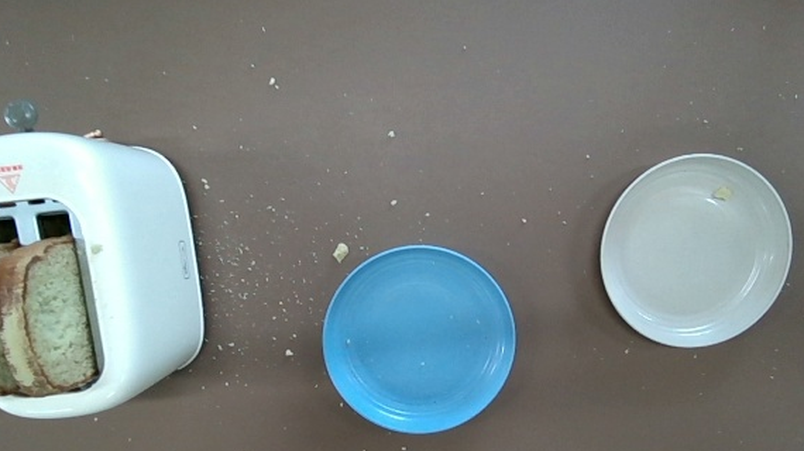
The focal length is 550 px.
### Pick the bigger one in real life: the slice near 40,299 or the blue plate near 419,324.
blue plate

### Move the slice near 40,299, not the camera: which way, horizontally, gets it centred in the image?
right

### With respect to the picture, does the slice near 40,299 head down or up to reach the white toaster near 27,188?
up

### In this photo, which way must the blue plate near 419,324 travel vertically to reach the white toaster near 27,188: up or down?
up

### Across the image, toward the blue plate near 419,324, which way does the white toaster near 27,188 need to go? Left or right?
right

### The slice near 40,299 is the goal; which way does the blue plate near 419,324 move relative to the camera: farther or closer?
closer

